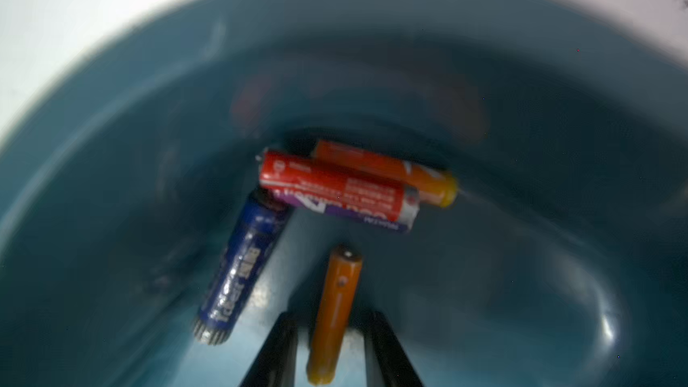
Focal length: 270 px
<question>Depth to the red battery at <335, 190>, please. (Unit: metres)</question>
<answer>0.073 m</answer>
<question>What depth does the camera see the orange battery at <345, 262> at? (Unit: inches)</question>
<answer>3.4 in</answer>
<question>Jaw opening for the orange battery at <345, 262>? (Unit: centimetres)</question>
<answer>1.0 cm</answer>
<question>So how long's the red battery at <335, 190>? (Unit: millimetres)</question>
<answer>44 mm</answer>
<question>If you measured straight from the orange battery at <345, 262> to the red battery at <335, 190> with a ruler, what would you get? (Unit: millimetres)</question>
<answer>26 mm</answer>
